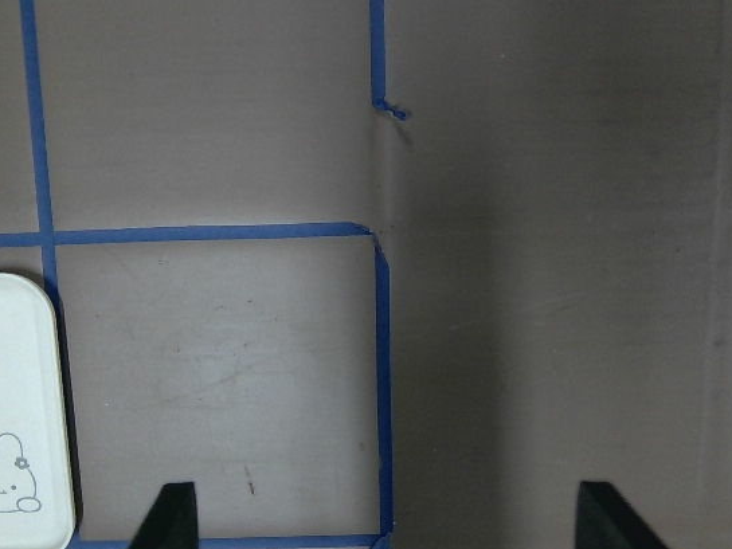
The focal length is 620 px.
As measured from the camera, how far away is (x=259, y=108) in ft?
1.417

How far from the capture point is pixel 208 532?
1.555 ft

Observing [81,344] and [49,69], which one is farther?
[81,344]

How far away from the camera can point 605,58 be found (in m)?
0.435

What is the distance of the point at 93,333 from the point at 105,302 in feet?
0.082

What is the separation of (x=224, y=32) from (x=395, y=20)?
11.7 cm

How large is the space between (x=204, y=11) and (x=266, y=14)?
0.042m

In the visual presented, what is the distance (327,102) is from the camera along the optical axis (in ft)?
1.420

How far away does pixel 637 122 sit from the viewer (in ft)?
1.448

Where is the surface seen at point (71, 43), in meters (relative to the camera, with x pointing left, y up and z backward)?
(0.203, 0.160, -0.422)

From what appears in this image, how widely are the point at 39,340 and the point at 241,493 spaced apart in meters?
0.187

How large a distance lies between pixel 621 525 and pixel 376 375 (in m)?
0.338

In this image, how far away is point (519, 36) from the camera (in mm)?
431

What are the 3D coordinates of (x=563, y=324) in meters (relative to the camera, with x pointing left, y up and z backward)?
(-0.144, -0.036, -0.460)

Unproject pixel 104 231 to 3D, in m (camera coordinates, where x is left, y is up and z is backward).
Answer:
(0.188, 0.031, -0.440)

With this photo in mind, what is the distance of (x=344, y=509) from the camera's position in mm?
474

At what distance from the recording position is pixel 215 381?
0.458 meters

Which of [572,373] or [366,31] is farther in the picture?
[572,373]

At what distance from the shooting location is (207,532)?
0.474 m

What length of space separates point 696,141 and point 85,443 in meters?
0.495
